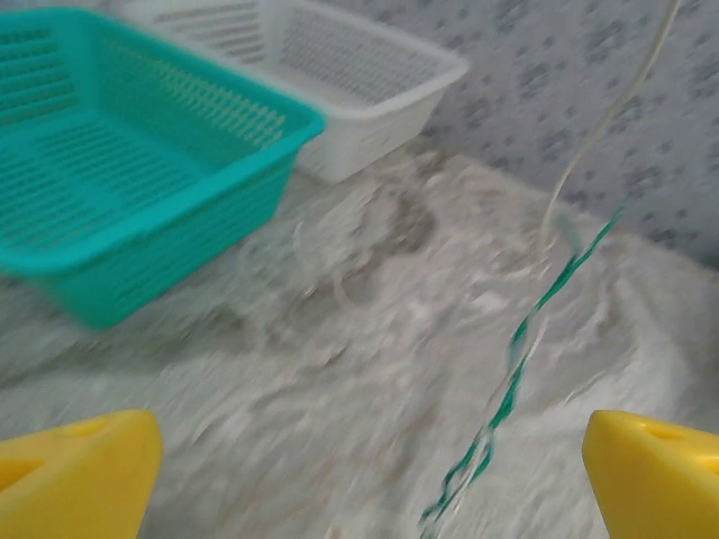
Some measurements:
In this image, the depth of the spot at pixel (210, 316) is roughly 33.4 centimeters.
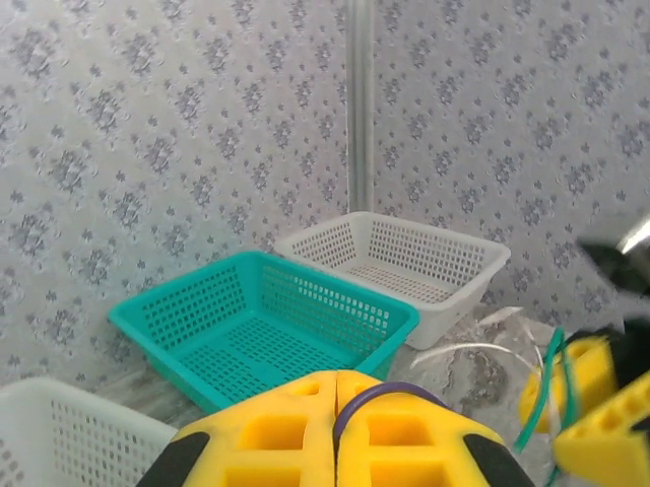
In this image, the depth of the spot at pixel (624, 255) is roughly 19.7 centimeters.
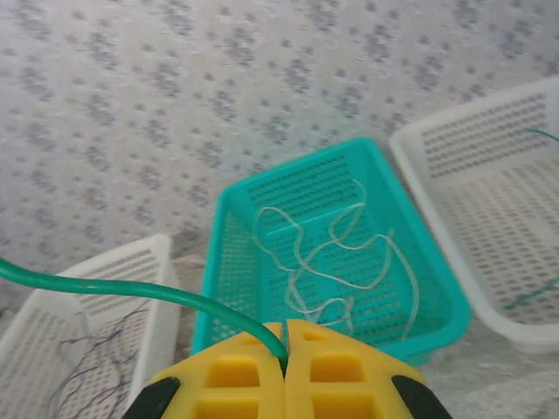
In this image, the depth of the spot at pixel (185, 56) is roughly 46.1 centimeters.
